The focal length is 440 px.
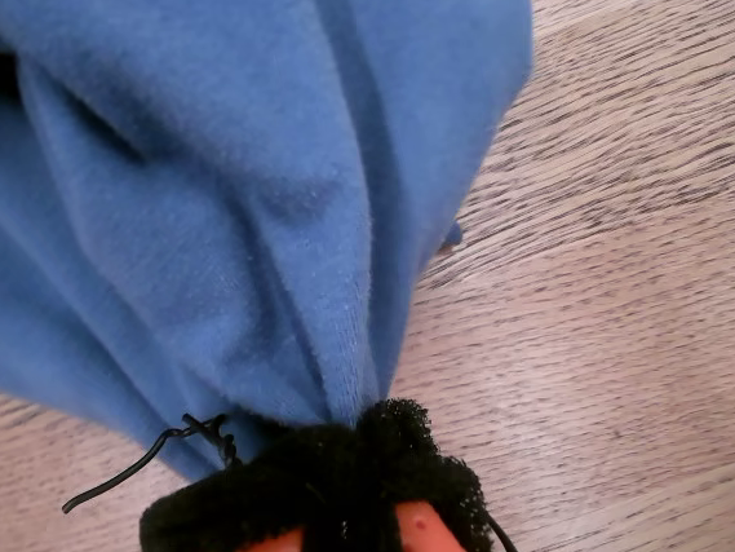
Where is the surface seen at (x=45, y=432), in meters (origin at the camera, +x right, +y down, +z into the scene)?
(-0.106, 0.052, 0.135)

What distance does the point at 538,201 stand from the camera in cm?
15.1

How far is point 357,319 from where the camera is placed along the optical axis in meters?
0.106

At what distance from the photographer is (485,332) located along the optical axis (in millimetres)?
143

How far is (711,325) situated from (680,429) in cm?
3.3

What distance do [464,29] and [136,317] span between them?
0.131 metres

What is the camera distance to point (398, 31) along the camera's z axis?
13.7 centimetres

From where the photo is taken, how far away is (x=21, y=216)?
12.2cm

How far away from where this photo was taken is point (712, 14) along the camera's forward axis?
6.41 inches

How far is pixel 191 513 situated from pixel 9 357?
0.308 ft

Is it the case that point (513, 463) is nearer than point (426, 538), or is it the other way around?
point (426, 538)

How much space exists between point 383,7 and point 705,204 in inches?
4.71

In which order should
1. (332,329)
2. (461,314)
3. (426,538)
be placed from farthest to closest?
(461,314)
(332,329)
(426,538)

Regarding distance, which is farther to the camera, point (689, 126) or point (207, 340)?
point (689, 126)

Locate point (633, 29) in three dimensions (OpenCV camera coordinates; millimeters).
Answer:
(93, -87, 163)

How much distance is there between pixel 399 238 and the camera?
12.7cm

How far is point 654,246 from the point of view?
0.148 meters

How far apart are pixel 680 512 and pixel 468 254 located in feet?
0.307

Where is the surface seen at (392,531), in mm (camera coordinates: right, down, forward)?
(4, 43, 76)

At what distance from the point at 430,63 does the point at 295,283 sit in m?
0.080

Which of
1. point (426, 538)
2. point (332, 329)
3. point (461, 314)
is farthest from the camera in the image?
point (461, 314)

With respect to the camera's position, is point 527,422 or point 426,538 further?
point 527,422

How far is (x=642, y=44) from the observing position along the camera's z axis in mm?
161
